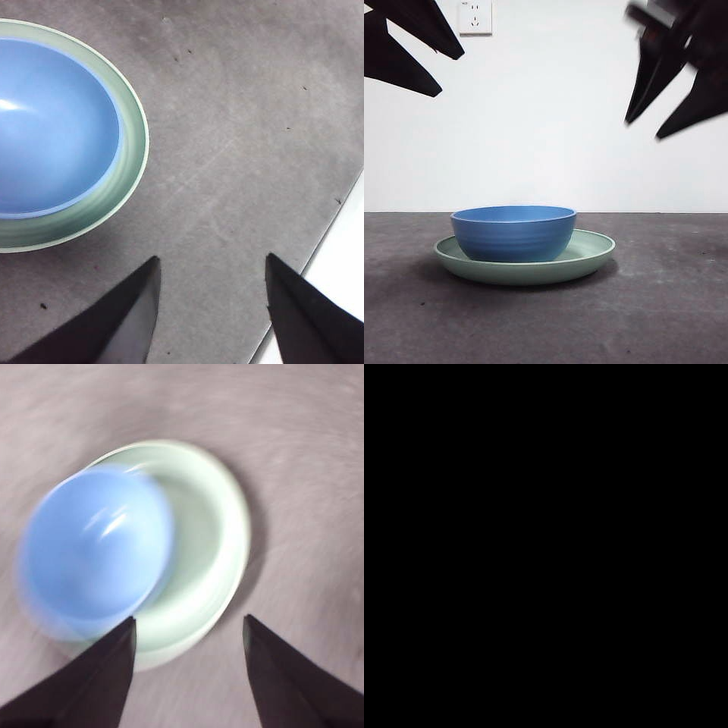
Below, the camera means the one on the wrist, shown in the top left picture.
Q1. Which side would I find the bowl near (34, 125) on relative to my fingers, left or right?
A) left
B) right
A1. A

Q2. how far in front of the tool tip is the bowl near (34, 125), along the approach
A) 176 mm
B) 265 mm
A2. A

